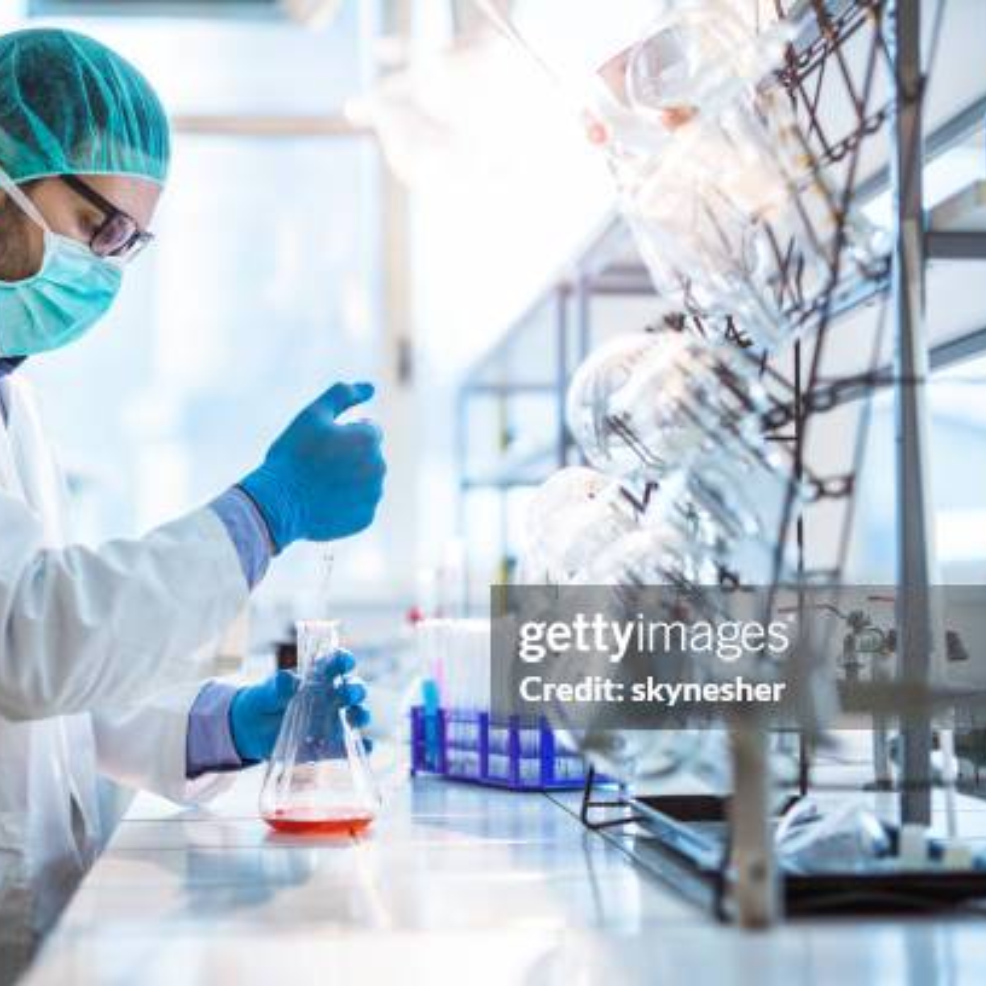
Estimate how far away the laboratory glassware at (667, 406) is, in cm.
113.0
